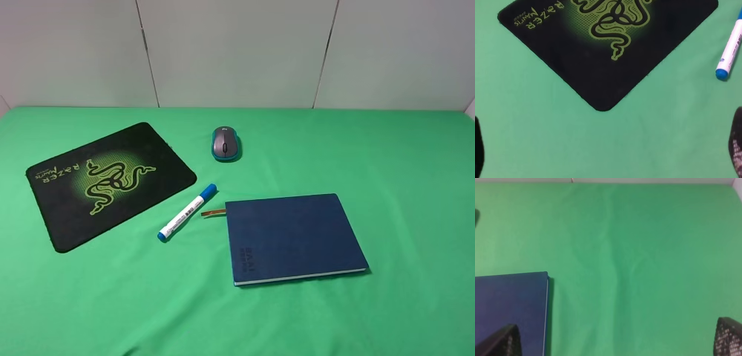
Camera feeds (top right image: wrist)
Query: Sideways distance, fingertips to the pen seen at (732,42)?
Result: right: 0.193 m
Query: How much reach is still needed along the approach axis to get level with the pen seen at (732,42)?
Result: about 0.302 m
